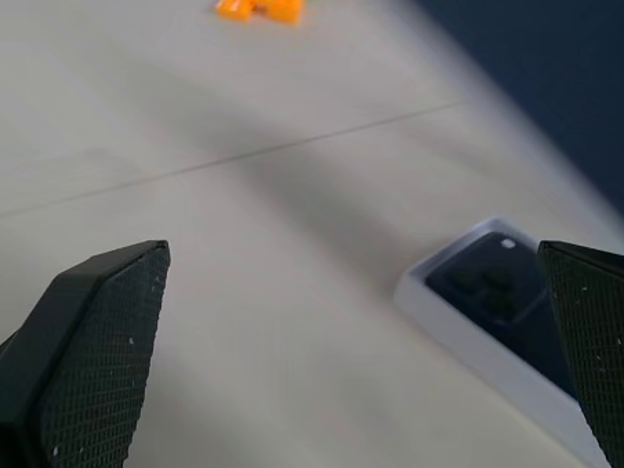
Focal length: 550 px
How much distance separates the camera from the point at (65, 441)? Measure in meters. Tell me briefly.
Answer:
Roughly 0.062 m.
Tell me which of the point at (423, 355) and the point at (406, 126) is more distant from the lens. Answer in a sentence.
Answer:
The point at (406, 126) is further.
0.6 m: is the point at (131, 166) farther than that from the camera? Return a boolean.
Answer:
false
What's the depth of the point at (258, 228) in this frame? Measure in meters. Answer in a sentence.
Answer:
It's roughly 0.265 m from the lens.
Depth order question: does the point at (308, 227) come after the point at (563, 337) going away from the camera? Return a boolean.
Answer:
true
